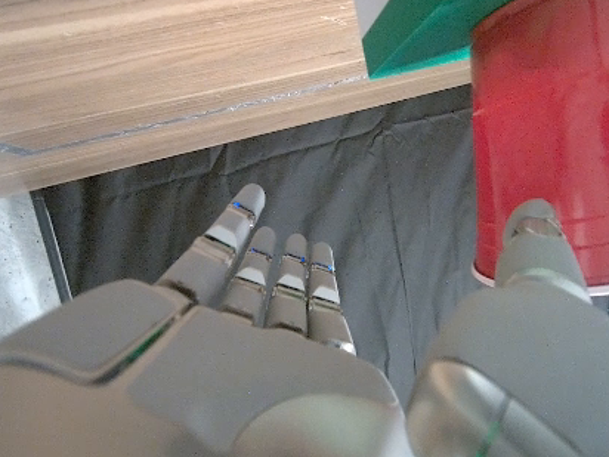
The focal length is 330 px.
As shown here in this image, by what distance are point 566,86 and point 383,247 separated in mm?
734

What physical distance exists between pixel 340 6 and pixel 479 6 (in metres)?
0.18

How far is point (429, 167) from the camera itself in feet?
2.83

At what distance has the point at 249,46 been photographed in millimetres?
320

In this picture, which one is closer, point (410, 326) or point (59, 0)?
point (59, 0)

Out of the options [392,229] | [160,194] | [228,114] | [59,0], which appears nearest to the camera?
[59,0]

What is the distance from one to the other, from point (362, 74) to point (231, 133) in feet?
0.93

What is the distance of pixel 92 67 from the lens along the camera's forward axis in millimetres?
285

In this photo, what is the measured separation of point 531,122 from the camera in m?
0.14

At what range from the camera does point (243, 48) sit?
1.049 ft

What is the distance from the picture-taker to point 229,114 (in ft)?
1.73

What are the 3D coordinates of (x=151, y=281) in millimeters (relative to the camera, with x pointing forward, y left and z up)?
(749, 336, -111)

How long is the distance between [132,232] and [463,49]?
722mm

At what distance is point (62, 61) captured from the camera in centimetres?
26.6

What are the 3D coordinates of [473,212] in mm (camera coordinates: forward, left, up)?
(904, -483, 42)

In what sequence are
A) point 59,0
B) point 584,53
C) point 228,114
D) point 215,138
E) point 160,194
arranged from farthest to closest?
point 160,194 → point 215,138 → point 228,114 → point 59,0 → point 584,53

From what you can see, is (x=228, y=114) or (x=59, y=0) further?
(x=228, y=114)

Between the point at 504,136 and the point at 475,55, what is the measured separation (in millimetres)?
44

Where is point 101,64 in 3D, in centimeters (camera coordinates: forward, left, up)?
(28.4, 16.1, 12.0)

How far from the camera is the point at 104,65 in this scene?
28.7 centimetres

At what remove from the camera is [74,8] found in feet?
0.70

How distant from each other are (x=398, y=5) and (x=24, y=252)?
2.808 feet

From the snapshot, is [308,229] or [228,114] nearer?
[228,114]
